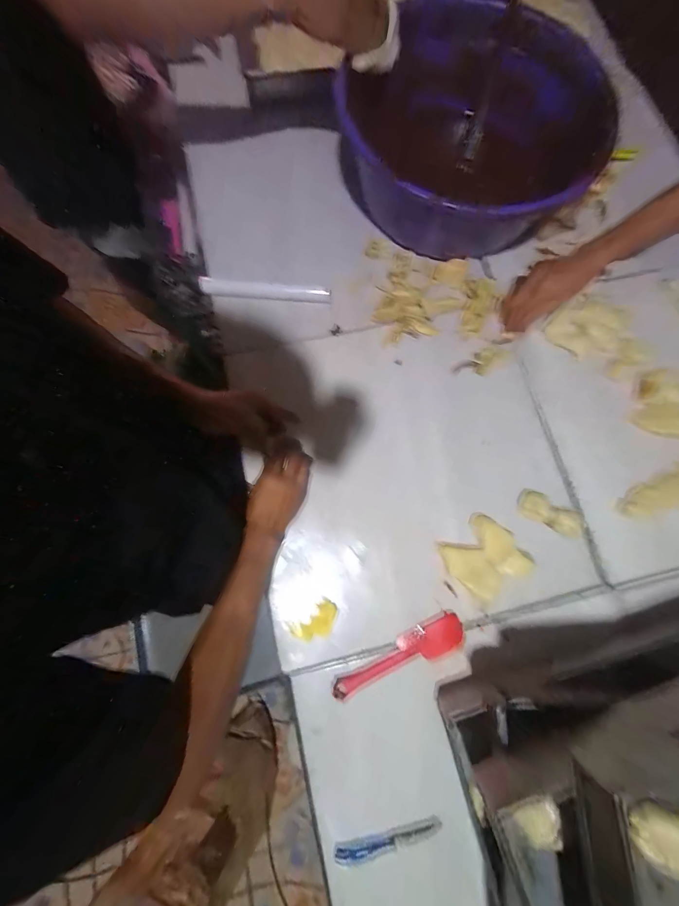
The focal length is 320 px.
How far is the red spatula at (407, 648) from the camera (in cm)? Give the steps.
Edge pixels: (332, 690), (463, 624)
True size ≈ 20.4 cm
Size in pixels = √((463 − 332)² + (690 − 624)²) = 147 px
Depth = focal length × true size / size in pixels = 320 × 20.4 / 147 = 44.4 cm
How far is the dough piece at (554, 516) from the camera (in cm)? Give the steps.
Edge pixels: (518, 497), (583, 529)
True size ≈ 11.2 cm
Size in pixels = √((583 − 518)² + (529 − 497)²) = 72 px
Depth = focal length × true size / size in pixels = 320 × 11.2 / 72 = 49.8 cm
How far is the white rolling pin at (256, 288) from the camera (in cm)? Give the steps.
Edge pixels: (199, 285), (330, 298)
True size ≈ 23.1 cm
Size in pixels = √((330 − 199)² + (298 − 285)²) = 132 px
Depth = focal length × true size / size in pixels = 320 × 23.1 / 132 = 56.0 cm
